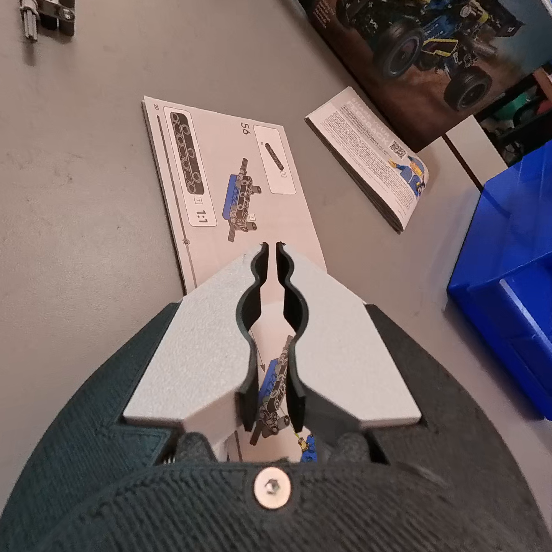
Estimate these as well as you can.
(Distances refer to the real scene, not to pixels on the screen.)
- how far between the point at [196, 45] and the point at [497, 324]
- about 33.8 centimeters
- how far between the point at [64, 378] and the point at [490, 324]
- about 33.1 centimeters
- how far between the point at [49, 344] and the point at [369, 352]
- about 12.6 centimeters
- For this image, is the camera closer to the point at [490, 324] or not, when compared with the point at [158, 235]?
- nope
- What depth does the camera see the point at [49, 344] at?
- about 12.6 centimeters
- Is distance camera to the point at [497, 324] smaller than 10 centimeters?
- nope
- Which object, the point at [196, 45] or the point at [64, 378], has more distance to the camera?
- the point at [196, 45]
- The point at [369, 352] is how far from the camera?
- about 7.9 centimeters
